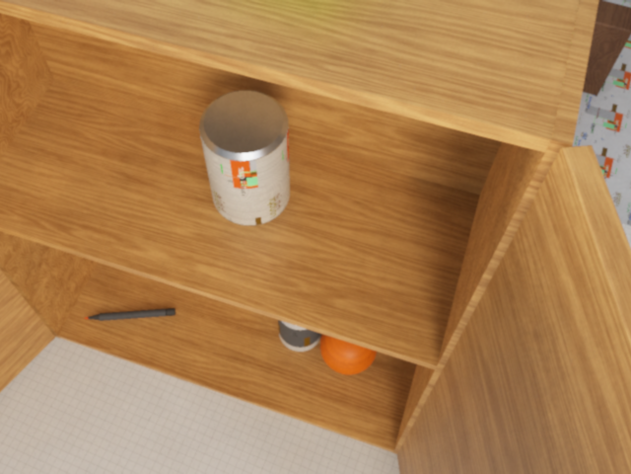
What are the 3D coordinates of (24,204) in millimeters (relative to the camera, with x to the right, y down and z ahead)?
(-279, -31, 653)

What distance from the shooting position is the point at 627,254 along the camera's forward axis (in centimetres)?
29.0

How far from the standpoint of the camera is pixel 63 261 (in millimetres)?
866

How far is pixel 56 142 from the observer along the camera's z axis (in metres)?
0.691

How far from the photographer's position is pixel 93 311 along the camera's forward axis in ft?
3.041

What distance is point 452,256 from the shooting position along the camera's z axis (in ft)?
2.082

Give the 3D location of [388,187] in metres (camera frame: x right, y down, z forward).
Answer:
(0.071, -0.048, 0.671)

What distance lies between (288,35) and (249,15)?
25mm

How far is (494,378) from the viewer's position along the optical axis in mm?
443

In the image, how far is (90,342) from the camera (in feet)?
2.969

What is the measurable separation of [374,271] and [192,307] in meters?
0.383

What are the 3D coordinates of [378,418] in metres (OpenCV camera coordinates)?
(0.078, 0.225, 0.864)

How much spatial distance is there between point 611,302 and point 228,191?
14.77 inches

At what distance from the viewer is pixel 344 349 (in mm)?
841

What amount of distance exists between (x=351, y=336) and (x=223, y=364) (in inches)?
13.59

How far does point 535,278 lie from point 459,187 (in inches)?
12.41

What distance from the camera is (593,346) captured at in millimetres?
303

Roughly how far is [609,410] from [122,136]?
542 millimetres
